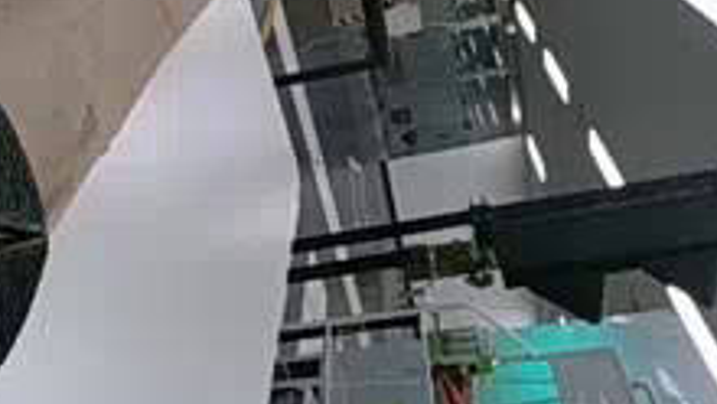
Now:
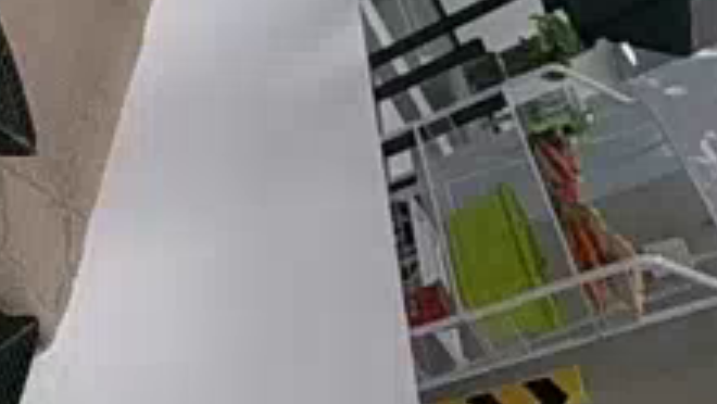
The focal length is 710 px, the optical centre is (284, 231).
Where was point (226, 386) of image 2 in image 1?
out of view
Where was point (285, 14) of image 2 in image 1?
[202, 250]
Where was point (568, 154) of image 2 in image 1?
[467, 394]
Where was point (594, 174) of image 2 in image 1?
out of view
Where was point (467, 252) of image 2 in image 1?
out of view
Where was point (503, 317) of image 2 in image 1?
out of view
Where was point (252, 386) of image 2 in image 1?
out of view
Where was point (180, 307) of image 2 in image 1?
out of view
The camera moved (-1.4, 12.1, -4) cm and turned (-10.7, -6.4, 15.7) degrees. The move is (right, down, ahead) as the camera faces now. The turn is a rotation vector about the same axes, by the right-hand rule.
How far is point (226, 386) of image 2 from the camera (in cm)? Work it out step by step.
Same point in image 1: out of view, so can't triangulate
Depth by eye ~ 35.7 cm
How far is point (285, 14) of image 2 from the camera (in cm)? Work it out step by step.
Same point in image 1: (202, 250)
Lens distortion: small
Without the rotation = (202, 250) rotated by (10.7, 6.4, -15.7) degrees = (271, 129)
Shift in y = 129 - 14 = 115 px
Pixels from centre = 129 - 231 = -102 px
Depth = (focal length * move down - pixels from centre * move ahead) / shift = (710 * 12.1 - (-102) * (-4)) / 115 = (8591 - 408) / 115 = 8183 / 115 = 71.2 cm
